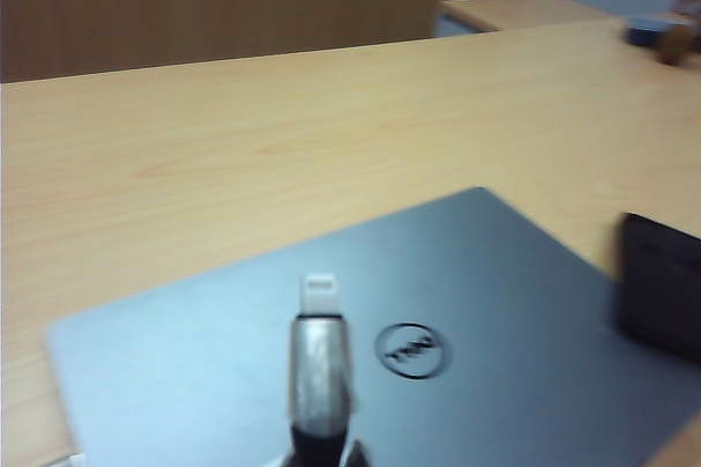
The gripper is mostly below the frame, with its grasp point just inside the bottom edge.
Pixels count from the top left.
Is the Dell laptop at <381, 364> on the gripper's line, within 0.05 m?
No
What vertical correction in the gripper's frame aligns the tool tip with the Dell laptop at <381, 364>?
0.114 m down
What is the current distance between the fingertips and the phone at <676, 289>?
~0.339 m
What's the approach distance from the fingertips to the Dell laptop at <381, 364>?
~0.155 m
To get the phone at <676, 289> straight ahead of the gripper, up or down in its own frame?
Down
